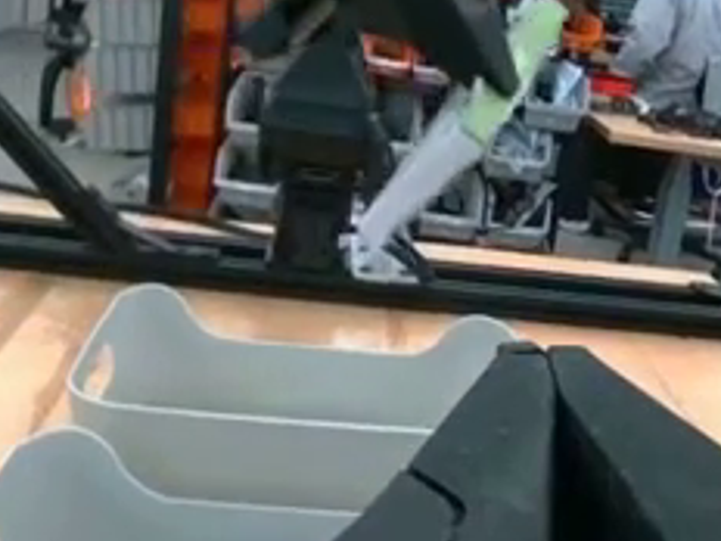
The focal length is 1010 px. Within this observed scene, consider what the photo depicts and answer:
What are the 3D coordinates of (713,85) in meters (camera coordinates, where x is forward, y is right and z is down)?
(2.564, 0.933, -0.487)

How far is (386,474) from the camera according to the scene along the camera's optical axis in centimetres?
39.7

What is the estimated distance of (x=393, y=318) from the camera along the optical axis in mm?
732

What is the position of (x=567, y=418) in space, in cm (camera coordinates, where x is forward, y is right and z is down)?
(8.5, 1.8, 1.3)

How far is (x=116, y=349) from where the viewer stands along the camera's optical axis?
48.7 centimetres

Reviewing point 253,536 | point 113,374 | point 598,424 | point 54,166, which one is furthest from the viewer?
point 54,166

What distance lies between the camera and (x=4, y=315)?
2.133 feet

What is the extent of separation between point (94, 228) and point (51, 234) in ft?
0.157

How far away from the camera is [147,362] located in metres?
0.503

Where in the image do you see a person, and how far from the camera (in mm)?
[679,17], 2563 mm

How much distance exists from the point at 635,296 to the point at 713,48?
77.98 inches

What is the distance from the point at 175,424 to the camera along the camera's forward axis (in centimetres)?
38.6

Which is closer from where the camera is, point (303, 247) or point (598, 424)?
point (598, 424)

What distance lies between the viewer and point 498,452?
0.255 feet

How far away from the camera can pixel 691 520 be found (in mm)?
65

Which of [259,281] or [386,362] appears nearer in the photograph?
[386,362]

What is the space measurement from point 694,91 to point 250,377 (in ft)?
7.638

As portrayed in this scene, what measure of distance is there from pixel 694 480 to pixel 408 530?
0.070ft
